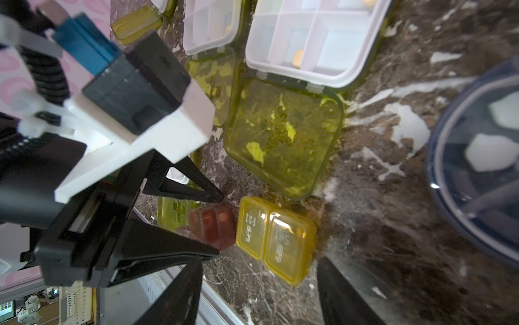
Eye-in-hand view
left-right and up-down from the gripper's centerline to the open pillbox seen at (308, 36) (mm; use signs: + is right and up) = [+30, +102]
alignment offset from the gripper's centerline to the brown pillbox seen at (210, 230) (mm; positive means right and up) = [-47, -44]
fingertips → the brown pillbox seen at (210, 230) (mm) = 92
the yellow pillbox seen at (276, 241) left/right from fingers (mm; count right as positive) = +12
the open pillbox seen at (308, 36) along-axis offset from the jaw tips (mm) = 66
